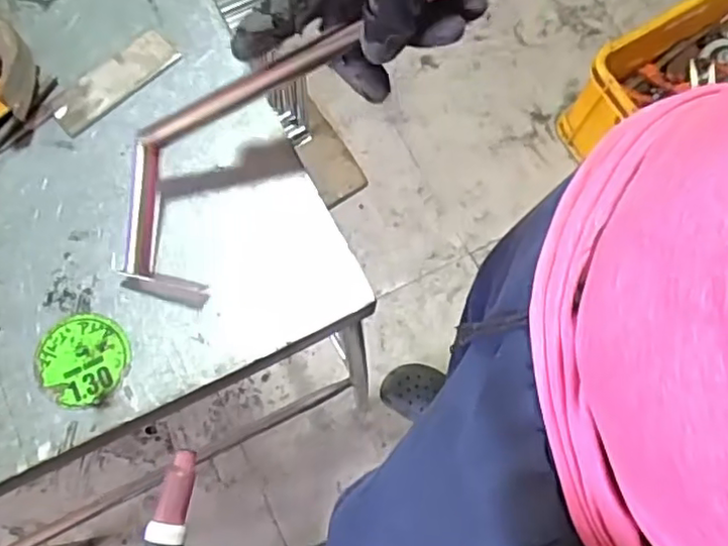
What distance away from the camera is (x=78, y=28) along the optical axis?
543 mm

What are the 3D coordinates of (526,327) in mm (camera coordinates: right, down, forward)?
(110, 37, 444)

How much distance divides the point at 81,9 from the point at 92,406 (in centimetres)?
33.0

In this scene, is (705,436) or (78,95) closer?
(705,436)

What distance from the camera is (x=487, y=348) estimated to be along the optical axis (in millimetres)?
472

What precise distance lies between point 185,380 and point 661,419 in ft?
1.023

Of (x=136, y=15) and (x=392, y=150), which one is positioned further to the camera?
(x=392, y=150)

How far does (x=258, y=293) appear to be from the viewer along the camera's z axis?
1.596 ft

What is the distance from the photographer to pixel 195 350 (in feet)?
1.547

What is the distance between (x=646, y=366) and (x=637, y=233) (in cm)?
6.9

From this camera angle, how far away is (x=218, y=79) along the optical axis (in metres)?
0.544

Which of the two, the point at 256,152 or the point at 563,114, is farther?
the point at 563,114

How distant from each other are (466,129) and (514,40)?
279 millimetres

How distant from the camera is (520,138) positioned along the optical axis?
5.051 ft

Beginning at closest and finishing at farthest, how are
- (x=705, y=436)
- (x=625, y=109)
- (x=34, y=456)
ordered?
(x=705, y=436)
(x=34, y=456)
(x=625, y=109)

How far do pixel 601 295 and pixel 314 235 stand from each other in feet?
0.752

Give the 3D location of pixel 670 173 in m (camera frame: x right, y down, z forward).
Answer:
(0.152, -0.049, 0.328)

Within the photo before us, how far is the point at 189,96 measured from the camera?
53.3cm

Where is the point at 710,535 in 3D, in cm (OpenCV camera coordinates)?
(15.6, 11.8, 29.7)

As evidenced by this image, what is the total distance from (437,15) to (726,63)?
4.410 ft

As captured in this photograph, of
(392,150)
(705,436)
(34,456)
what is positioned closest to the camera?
(705,436)

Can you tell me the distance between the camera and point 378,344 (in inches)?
54.03

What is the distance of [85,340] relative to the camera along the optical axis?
47.2 cm
